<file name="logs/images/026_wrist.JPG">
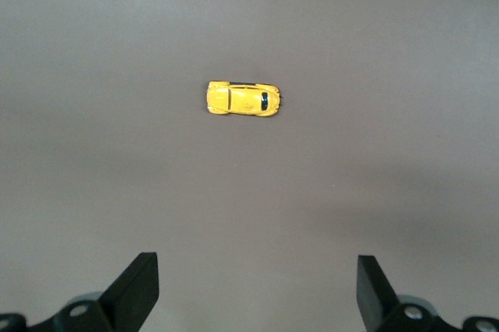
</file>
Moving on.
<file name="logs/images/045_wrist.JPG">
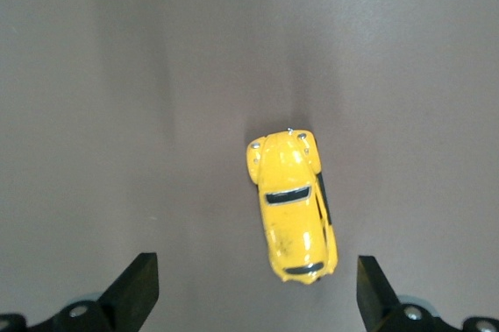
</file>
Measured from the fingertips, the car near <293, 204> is 52 mm away.
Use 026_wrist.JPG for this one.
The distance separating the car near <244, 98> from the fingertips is 336 mm.
